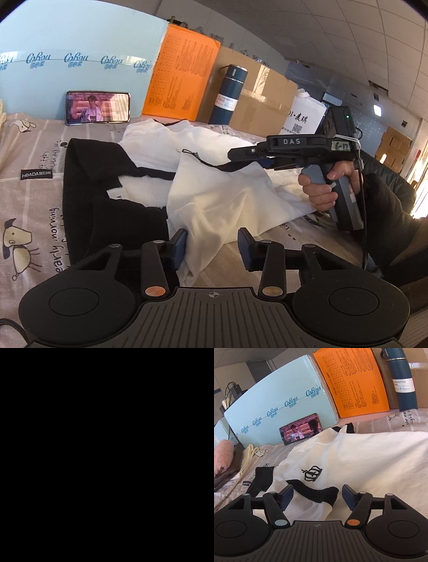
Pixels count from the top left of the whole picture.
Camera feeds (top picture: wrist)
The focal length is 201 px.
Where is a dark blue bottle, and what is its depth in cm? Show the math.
Location: (228, 93)
Edges: (218, 93), (238, 99)
Size in the image = √((238 − 218)² + (99 − 93)²) = 21 px
True size ≈ 6.2 cm
Distance = focal length × true size / size in the image = 201 × 6.2 / 21 = 59.3 cm
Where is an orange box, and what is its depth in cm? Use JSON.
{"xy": [182, 78], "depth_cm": 53.4}
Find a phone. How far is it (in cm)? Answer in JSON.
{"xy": [97, 107], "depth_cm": 36.2}
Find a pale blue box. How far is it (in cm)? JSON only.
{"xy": [80, 39], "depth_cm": 25.3}
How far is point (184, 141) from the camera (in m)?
0.369
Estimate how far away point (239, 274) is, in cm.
16.2
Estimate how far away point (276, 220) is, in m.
0.247
